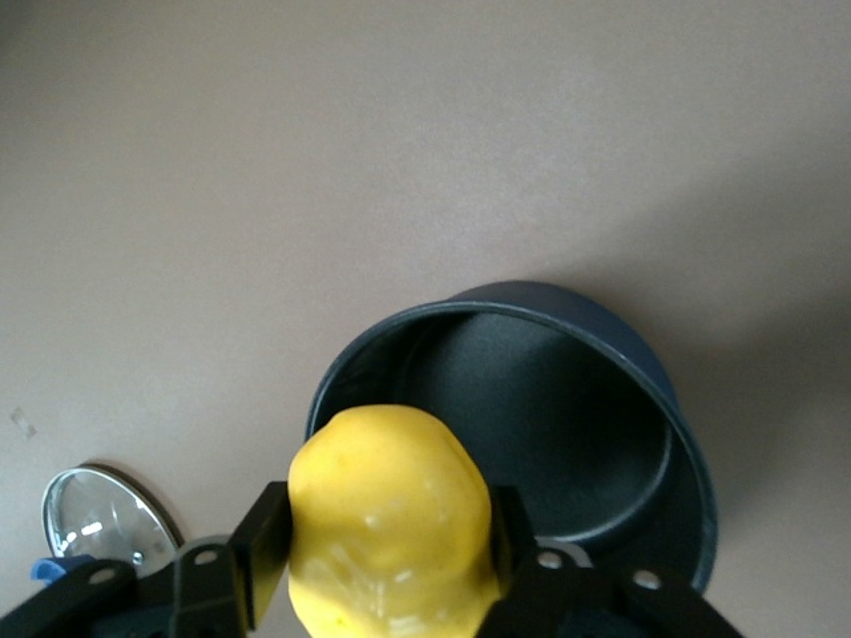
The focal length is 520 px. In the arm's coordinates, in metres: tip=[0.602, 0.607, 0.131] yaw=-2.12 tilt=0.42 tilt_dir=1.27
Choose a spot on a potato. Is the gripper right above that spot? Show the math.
Potato: at (388, 519)
Spot straight below the gripper: (394, 508)
Error right in the picture ≈ 0.013 m
Error up in the picture ≈ 0.016 m (measured parallel to the ground, though from here the point appears below the landing spot)
Picture right, in the arm's axes = (cos(yaw), sin(yaw)) = (cos(-2.12), sin(-2.12)) = (-0.522, -0.853)
Picture up, in the arm's axes = (-sin(yaw), cos(yaw)) = (0.853, -0.522)
Move = error right * picture right + error up * picture up = 0.013 * (-0.522, -0.853) + 0.016 * (0.853, -0.522) = (0.007, -0.019) m
Goal = tip + move = (0.602, 0.607) + (0.007, -0.019) = (0.609, 0.588) m
Distance to move = sqrt(0.007^2 + (-0.019)^2) = 0.02025 m
Lined up (within 0.02 m)? 0.02025 >= 0.02, so no
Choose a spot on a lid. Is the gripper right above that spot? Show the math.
Lid: at (100, 512)
Spot straight below the gripper: (394, 508)
Error right in the picture ≈ -0.338 m
Error up in the picture ≈ -0.151 m
Picture right, in the arm's axes = (cos(yaw), sin(yaw)) = (cos(-2.12), sin(-2.12)) = (-0.522, -0.853)
Picture up, in the arm's axes = (-sin(yaw), cos(yaw)) = (0.853, -0.522)
Move = error right * picture right + error up * picture up = -0.338 * (-0.522, -0.853) + (-0.151) * (0.853, -0.522) = (0.048, 0.367) m
Goal = tip + move = (0.602, 0.607) + (0.048, 0.367) = (0.650, 0.974) m
Distance to move = sqrt(0.048^2 + 0.367^2) = 0.370 m
Lined up (within 0.02 m)? 0.370 >= 0.02, so no
